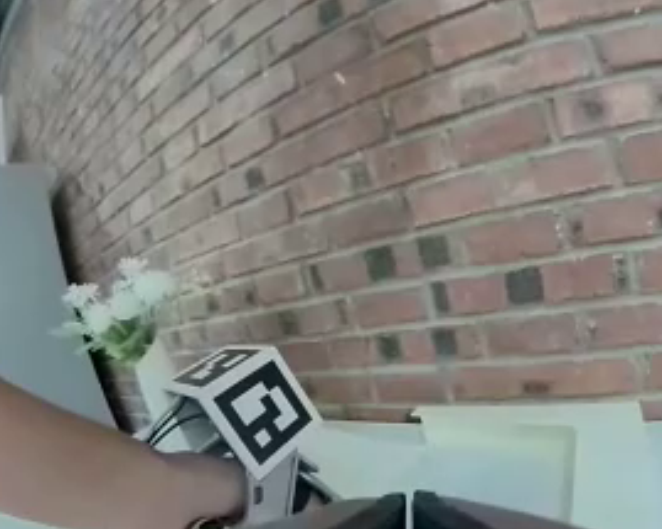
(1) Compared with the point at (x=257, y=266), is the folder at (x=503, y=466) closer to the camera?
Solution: Yes.
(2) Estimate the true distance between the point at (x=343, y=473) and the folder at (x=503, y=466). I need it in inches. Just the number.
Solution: 7.3
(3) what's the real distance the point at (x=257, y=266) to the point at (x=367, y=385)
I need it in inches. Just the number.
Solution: 10.3
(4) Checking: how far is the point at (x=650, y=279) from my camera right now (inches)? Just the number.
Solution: 11.6
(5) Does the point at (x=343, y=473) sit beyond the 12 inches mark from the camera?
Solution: Yes.
